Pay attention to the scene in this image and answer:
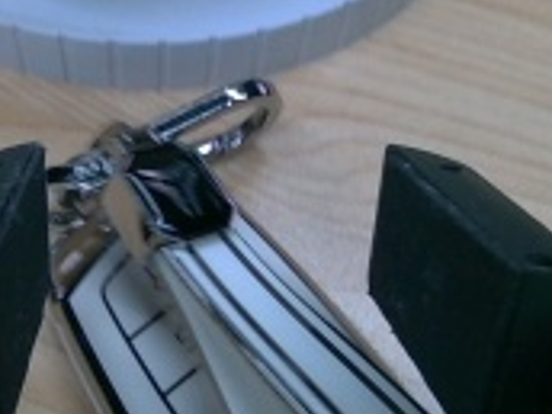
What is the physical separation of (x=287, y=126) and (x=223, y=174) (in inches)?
0.72

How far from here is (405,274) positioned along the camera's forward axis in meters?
0.096

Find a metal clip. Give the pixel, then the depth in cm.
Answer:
[223, 120], 14.0 cm

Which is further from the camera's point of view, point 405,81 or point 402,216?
point 405,81

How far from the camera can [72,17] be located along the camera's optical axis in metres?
0.137

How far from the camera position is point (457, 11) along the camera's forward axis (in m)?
0.171

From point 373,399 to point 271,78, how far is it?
8.5 centimetres

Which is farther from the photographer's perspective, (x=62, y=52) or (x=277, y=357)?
(x=62, y=52)

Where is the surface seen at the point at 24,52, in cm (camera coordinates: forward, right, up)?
(13.9, -5.3, 3.2)

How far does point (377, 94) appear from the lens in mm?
156

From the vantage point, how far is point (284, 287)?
9.1cm

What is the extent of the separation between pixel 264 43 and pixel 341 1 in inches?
0.75

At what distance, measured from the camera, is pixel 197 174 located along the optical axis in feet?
0.329

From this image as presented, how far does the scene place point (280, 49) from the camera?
0.149 m

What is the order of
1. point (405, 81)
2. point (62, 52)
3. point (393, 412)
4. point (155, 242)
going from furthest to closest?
1. point (405, 81)
2. point (62, 52)
3. point (155, 242)
4. point (393, 412)

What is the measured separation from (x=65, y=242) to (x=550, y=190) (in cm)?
10.0

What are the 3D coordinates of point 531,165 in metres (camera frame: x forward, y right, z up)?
(0.153, 0.051, 0.009)

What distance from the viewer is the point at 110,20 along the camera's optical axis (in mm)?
138
